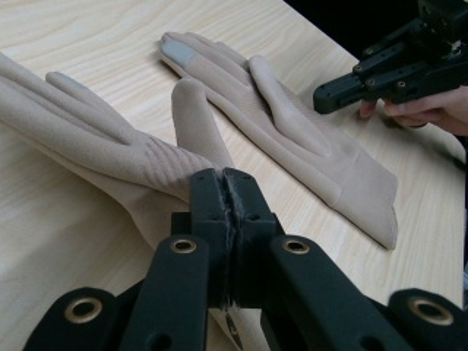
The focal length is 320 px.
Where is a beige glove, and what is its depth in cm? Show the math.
Pixel: (293, 135)
Endpoints: (185, 34), (396, 224)
Span in pixels = sqrt((396 - 185)^2 + (224 - 34)^2) = 284 px
Real span: about 23.6 cm
Distance = focal length * real span / span in pixels = 320 * 23.6 / 284 = 26.6 cm
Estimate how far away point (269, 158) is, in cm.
25.0
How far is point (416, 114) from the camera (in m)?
0.304
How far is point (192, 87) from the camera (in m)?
0.160
